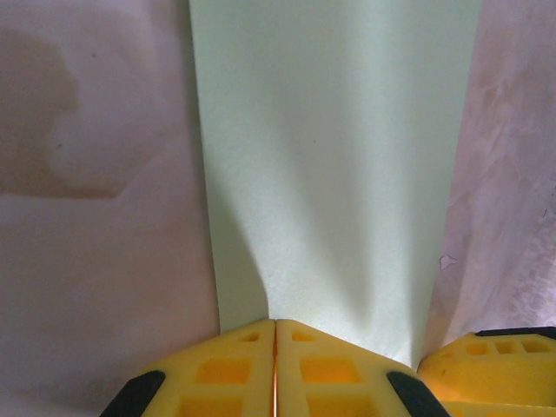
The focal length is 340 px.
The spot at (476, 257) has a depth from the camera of 165 millimetres.
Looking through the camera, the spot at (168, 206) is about 66 millimetres away.
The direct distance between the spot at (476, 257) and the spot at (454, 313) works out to 30 millimetres.
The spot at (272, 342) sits 77 millimetres from the camera.
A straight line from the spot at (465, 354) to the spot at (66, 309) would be 170 millimetres long.
